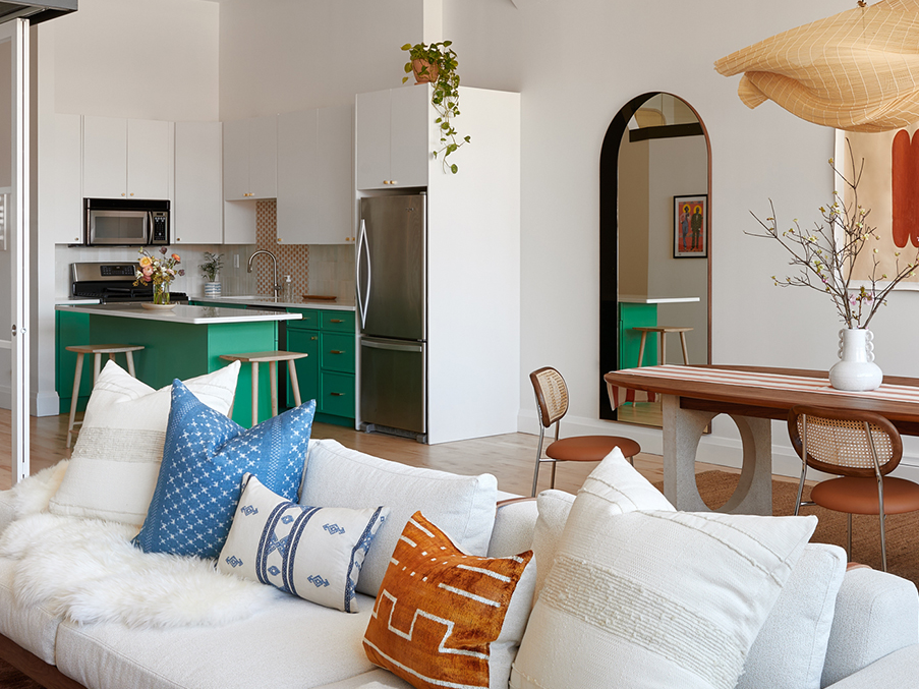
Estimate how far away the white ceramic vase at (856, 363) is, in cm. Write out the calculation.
Opposite edges: (856, 328), (856, 391)
Actual size: about 24.8 cm
Apparent size = 391 - 328 = 63 px
Focal length: about 1160 px
Distance = focal length * actual size / apparent size = 1160 * 24.8 / 63 = 456.6 cm
